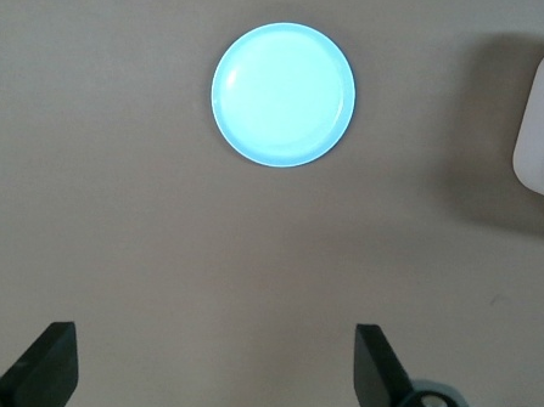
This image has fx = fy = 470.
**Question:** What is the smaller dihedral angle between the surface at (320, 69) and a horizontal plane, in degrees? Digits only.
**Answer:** 7

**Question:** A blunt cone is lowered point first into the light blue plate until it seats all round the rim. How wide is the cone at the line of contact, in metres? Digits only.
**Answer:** 0.17

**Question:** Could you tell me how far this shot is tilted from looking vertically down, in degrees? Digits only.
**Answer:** 12

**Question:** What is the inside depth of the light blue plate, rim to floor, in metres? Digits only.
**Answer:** 0.01

